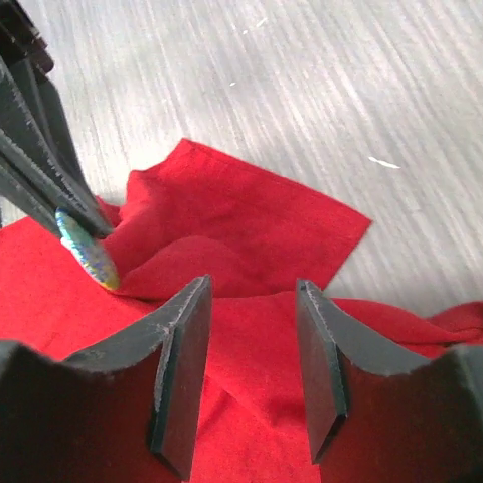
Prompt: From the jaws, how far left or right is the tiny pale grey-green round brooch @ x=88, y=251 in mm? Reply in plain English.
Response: Lining my fingers up with the tiny pale grey-green round brooch @ x=88, y=251 takes a sideways move of 67 millimetres to the left.

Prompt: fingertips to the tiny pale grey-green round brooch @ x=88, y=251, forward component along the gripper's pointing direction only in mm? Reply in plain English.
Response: Ignoring sideways offset, the tiny pale grey-green round brooch @ x=88, y=251 is ahead of the fingertips along the tool axis by 18 millimetres.

